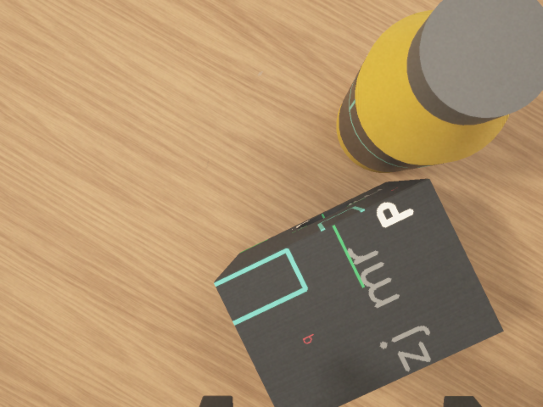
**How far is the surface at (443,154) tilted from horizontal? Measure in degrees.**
69°

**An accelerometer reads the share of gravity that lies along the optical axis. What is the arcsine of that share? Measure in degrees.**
87°

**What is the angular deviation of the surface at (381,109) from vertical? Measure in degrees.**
22°

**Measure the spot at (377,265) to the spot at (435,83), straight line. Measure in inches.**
2.9 in

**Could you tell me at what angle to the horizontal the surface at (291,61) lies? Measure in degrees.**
0°

